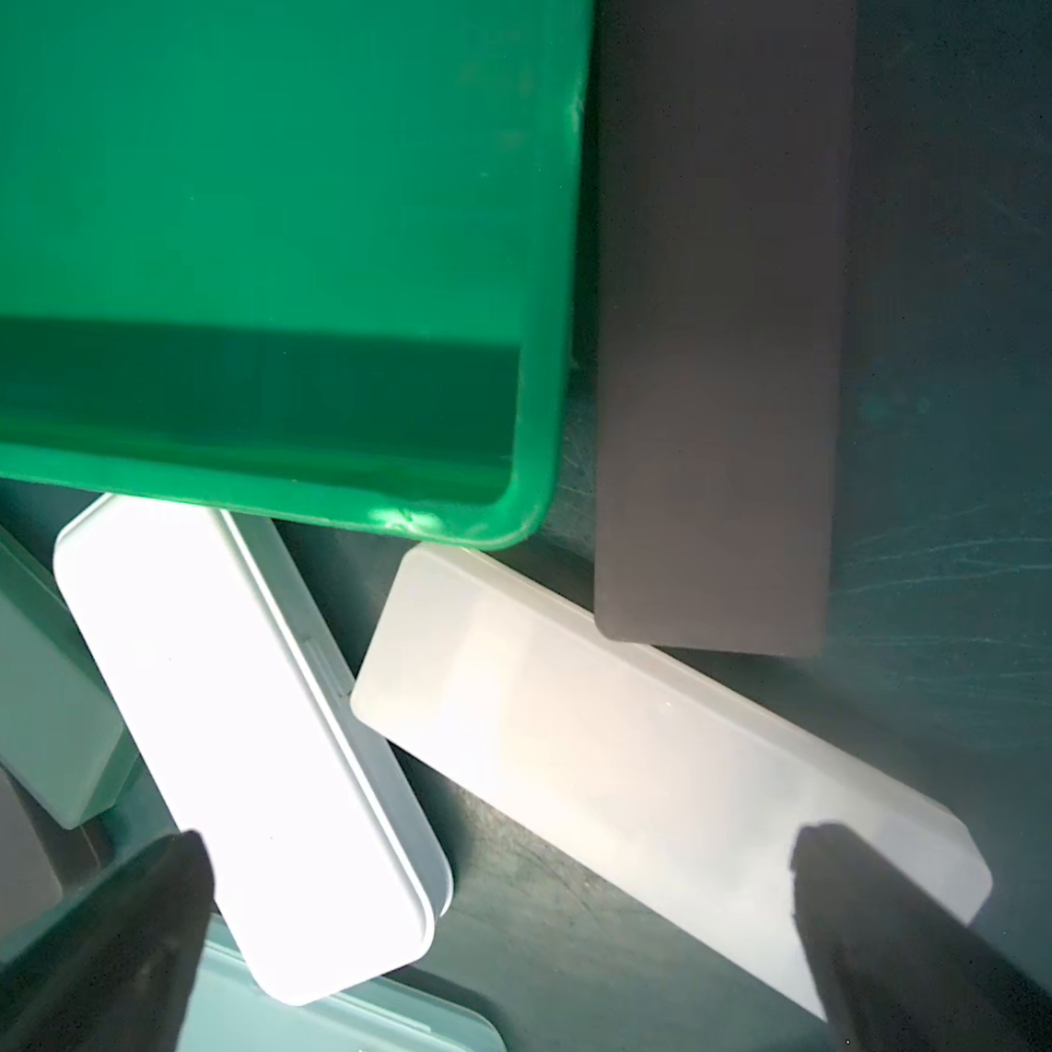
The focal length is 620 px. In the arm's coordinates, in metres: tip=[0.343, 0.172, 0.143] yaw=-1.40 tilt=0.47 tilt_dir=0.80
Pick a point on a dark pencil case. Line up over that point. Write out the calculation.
Dark pencil case: pixel (716, 383)
Where the gripper would land: (592, 663)
Error right in the picture ~ 0.035 m
Error up in the picture ~ 0.082 m
Picture right, in the arm's axes = (cos(yaw), sin(yaw)) = (cos(-1.40), sin(-1.40)) = (0.170, -0.985)
Picture up, in the arm's axes = (-sin(yaw), cos(yaw)) = (0.985, 0.170)
Move = error right * picture right + error up * picture up = 0.035 * (0.170, -0.985) + 0.082 * (0.985, 0.170) = (0.087, -0.021) m
Target = tip + move = (0.343, 0.172) + (0.087, -0.021) = (0.430, 0.151) m
Length of the move = sqrt(0.087**2 + (-0.021)**2) = 0.089 m
Lined up before moving (within 0.02 m)? 0.089 >= 0.02, so no
